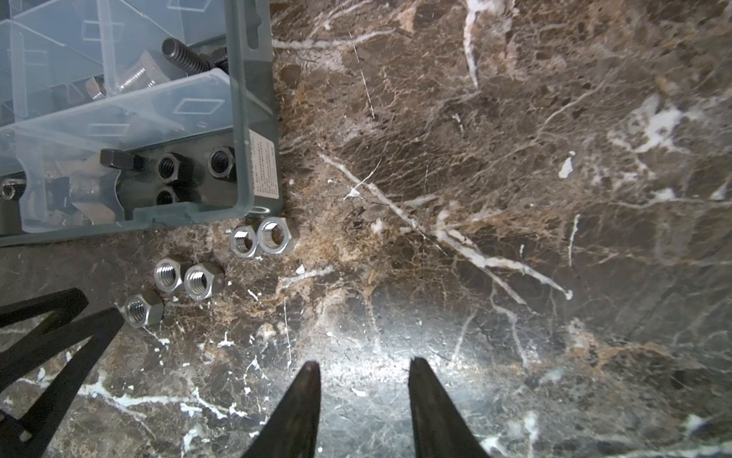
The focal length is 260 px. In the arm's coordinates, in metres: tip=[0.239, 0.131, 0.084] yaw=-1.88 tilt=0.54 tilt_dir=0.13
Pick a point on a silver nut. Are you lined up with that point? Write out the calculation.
Silver nut: pixel (204, 275)
Spot straight below the gripper: (391, 311)
Gap right in the picture: about -0.133 m
Gap up in the picture: about 0.021 m
Picture right, in the arm's axes = (cos(yaw), sin(yaw)) = (cos(-1.88), sin(-1.88)) = (-0.304, -0.953)
Picture up, in the arm's axes = (-sin(yaw), cos(yaw)) = (0.953, -0.304)
Move = gap right * picture right + gap up * picture up = -0.133 * (-0.304, -0.953) + 0.021 * (0.953, -0.304) = (0.060, 0.120) m
Target = tip + move = (0.239, 0.131) + (0.060, 0.120) = (0.299, 0.251) m
Distance to move = sqrt(0.060^2 + 0.120^2) = 0.134 m
Lined up (within 0.02 m)? 0.134 >= 0.02, so no
